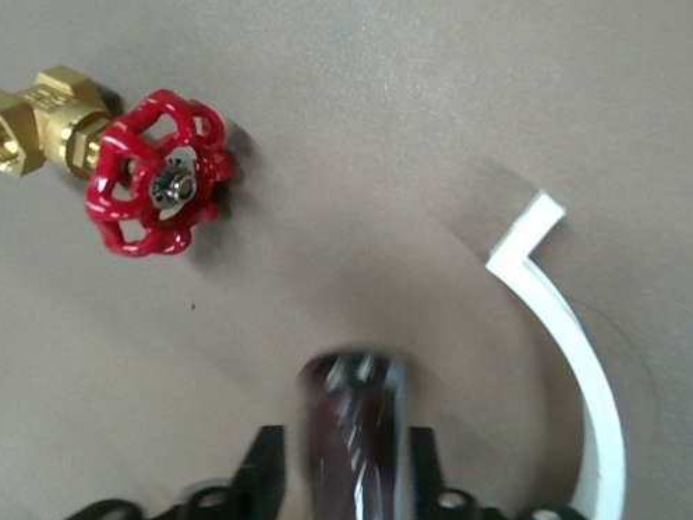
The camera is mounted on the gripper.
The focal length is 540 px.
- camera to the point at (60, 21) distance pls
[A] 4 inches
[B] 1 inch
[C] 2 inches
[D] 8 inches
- D
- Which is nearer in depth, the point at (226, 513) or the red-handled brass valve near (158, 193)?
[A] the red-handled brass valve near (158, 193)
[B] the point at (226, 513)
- B
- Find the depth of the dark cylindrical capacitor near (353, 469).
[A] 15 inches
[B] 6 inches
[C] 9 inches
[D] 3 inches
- B
